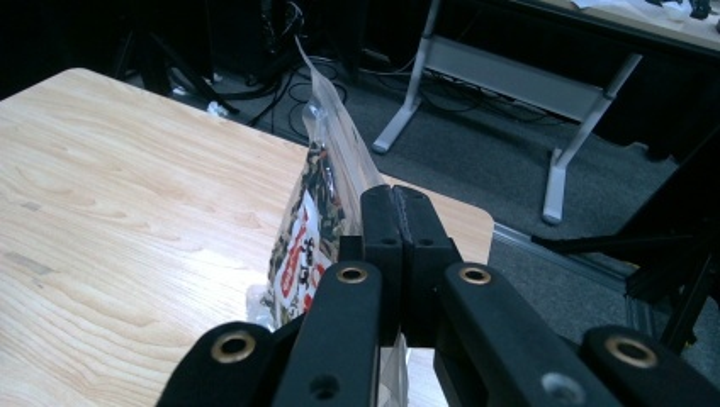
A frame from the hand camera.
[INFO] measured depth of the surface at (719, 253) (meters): 0.97
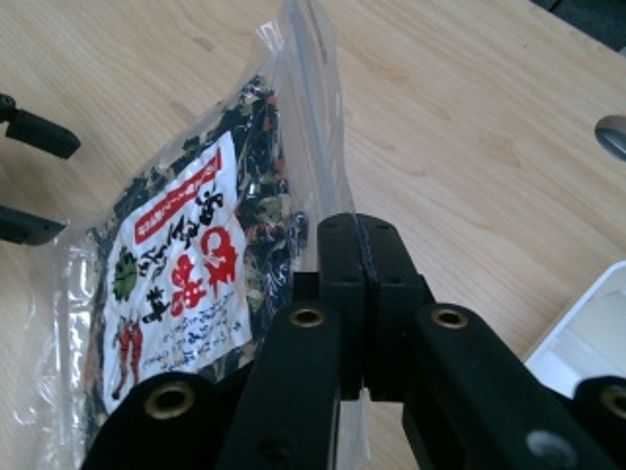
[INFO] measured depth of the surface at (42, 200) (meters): 0.31
